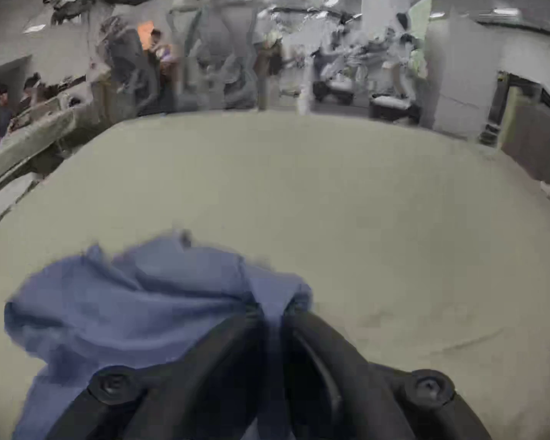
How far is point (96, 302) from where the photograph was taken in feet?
0.52

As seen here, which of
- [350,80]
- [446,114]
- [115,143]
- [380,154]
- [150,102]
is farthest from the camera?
[350,80]

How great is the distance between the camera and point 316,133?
1.935 ft

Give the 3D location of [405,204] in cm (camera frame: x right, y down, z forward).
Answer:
(23.0, -2.4, 34.4)

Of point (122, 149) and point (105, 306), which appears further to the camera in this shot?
point (122, 149)

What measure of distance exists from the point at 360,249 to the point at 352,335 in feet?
0.38

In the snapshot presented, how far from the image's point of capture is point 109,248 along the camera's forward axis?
25.1 centimetres

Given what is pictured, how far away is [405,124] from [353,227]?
2.86 m

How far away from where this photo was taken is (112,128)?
703 mm

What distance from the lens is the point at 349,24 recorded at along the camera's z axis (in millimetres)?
2395

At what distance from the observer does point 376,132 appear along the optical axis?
63.8 cm

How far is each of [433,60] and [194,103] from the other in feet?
10.88

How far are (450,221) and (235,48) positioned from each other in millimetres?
1176

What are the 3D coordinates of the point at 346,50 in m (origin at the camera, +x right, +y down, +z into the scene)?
(1.095, -2.536, 2.516)

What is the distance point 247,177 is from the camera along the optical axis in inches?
15.56

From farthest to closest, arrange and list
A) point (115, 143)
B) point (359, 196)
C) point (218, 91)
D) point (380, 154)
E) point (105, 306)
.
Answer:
1. point (218, 91)
2. point (115, 143)
3. point (380, 154)
4. point (359, 196)
5. point (105, 306)

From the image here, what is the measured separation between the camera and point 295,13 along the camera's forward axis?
14.377 feet

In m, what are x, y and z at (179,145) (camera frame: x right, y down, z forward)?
(-0.250, -0.190, 0.512)

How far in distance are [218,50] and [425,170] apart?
42.94 inches

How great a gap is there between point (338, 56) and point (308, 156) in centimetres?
336.4

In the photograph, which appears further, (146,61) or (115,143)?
(146,61)

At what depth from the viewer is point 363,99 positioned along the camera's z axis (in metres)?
3.07

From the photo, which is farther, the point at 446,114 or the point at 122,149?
the point at 446,114
